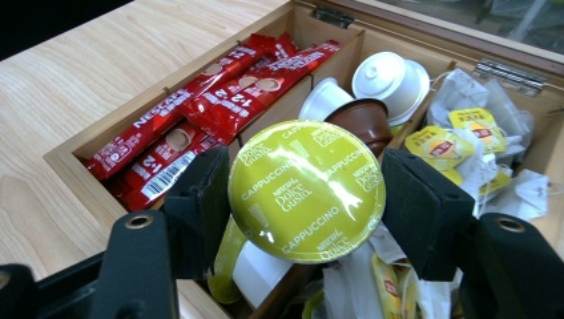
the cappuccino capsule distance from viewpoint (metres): 0.084
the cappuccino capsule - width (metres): 0.047
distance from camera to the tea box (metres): 0.161
